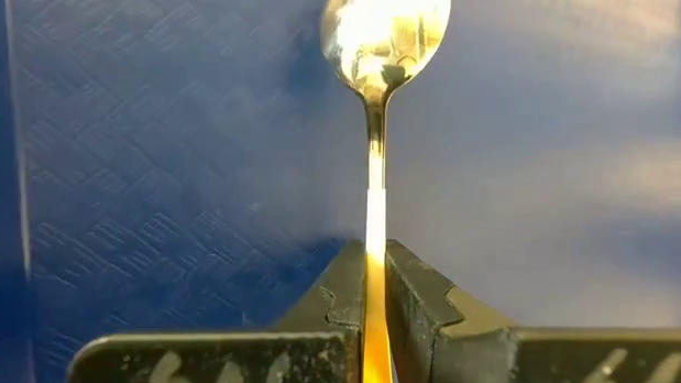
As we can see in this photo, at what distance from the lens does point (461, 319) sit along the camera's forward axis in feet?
0.198

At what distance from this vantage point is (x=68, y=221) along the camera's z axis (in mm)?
91

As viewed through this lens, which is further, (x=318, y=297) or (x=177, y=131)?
(x=177, y=131)

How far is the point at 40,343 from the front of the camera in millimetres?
87

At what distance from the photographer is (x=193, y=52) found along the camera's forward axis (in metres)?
0.106

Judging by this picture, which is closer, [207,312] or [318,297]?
[318,297]

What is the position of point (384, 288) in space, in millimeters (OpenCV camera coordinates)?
(11, 24, 89)

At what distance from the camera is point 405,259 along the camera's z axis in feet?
0.293

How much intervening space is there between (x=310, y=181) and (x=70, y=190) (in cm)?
6.7

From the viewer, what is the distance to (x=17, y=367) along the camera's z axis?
8.5 cm

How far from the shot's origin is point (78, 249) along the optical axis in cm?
9.2

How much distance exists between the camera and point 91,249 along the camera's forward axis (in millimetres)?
94

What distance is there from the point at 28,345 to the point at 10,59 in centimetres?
6.9

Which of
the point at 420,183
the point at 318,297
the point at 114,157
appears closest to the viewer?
the point at 318,297

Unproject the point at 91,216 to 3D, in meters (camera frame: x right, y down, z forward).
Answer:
(-0.066, 0.007, 0.094)

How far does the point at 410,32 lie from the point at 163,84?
0.230 feet

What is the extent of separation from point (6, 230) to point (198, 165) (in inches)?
1.84
